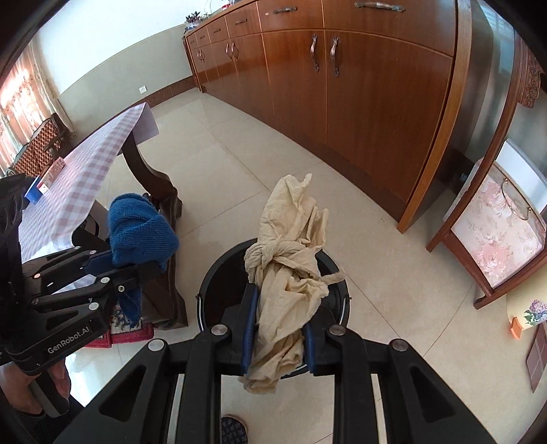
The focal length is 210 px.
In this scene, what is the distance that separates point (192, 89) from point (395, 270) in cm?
286.6

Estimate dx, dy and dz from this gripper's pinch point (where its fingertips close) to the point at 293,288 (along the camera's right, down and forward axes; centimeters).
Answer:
(0.8, -1.1, -2.9)

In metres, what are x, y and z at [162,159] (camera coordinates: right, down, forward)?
(-0.683, -0.458, 1.076)

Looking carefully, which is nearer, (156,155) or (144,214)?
(144,214)

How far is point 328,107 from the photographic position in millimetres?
602

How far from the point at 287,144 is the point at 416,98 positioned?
70.3 centimetres

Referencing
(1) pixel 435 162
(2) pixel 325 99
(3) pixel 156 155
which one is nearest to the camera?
(1) pixel 435 162

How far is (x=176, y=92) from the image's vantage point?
2.02m

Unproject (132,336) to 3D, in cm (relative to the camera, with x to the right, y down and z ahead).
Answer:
(-39.6, 28.0, 42.9)

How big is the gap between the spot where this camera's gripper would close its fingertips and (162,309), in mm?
416

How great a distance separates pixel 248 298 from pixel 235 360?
3.8 cm

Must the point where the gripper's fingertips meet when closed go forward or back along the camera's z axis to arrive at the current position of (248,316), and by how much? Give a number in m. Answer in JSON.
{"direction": "back", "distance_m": 0.041}

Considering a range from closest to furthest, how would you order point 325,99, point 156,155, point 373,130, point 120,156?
point 373,130
point 325,99
point 156,155
point 120,156

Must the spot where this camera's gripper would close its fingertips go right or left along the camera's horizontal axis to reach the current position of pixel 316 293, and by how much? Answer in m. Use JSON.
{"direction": "right", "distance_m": 0.018}

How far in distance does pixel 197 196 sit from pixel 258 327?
2.712 feet

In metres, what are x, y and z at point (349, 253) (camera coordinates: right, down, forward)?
(0.222, 0.054, 0.606)

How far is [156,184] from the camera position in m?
0.64

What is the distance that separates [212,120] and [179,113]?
0.60 metres

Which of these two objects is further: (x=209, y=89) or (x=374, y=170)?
(x=209, y=89)

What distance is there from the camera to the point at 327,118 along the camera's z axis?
2.126 feet

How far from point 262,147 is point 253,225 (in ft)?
1.57

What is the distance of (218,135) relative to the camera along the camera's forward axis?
1.12 metres

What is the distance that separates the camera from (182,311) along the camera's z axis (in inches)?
20.41

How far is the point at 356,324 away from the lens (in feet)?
1.60

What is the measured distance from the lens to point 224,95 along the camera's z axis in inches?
53.71

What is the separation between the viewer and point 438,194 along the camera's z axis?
0.62 metres

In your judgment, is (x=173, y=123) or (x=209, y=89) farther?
(x=209, y=89)
